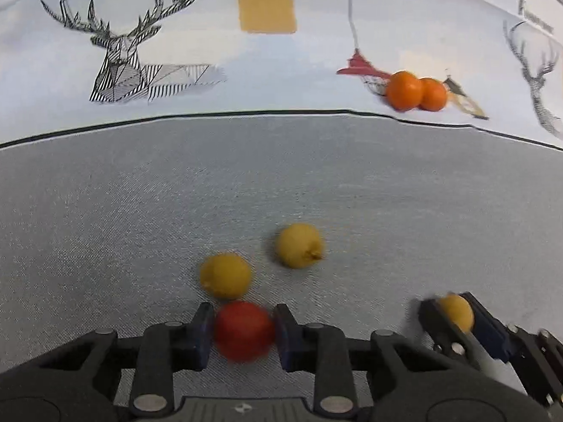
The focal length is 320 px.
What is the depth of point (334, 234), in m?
0.20
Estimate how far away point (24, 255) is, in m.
0.17
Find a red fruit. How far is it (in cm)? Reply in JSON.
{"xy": [243, 330], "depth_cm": 13.8}
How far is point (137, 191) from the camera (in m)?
0.20
